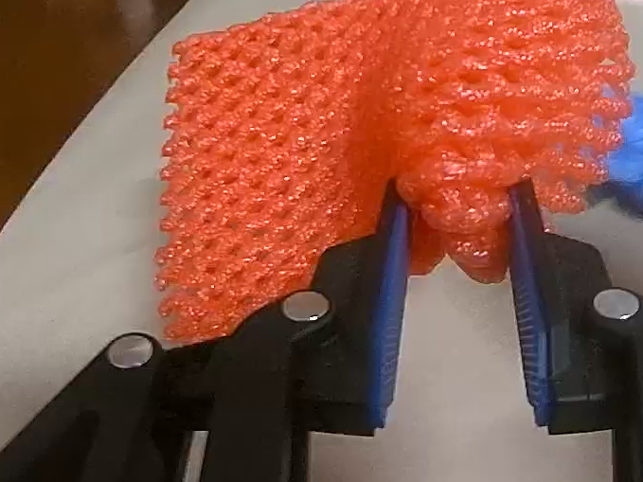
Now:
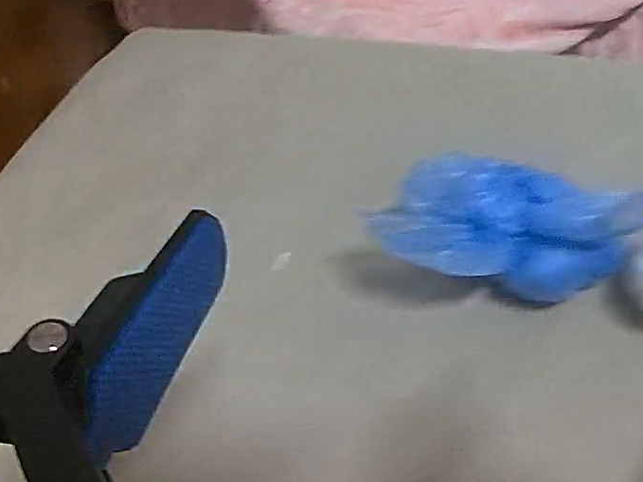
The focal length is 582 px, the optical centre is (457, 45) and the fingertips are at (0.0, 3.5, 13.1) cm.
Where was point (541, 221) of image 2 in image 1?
out of view
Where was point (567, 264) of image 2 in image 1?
out of view
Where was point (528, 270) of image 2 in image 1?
out of view
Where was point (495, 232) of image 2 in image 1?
[630, 149]
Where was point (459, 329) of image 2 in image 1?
[590, 233]
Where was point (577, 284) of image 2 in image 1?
out of view
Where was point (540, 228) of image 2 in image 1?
out of view
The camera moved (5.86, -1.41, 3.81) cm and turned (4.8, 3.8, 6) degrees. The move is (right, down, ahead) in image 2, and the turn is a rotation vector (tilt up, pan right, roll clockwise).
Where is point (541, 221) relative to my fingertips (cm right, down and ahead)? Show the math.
In image 1: out of view, so can't triangulate
Depth ≈ 23.4 cm
Right of the camera ≈ 3.5 cm
Down from the camera ≈ 7.4 cm
From the fingertips = (right, down, depth) - fingertips = (3.5, 7.4, 23.4) - (0.0, 3.5, 13.1) = (3.5, 3.9, 10.3) cm
Would the fingertips close on that exact spot? no
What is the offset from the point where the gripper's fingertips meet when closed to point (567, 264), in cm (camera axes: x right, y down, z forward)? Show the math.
In image 1: out of view, so can't triangulate
Depth ≈ 23.0 cm
Right of the camera ≈ 4.6 cm
Down from the camera ≈ 9.2 cm
From the fingertips = (right, down, depth) - fingertips = (4.6, 9.2, 23.0) - (0.0, 3.5, 13.1) = (4.6, 5.7, 9.9) cm
Would the fingertips close on that exact spot? no
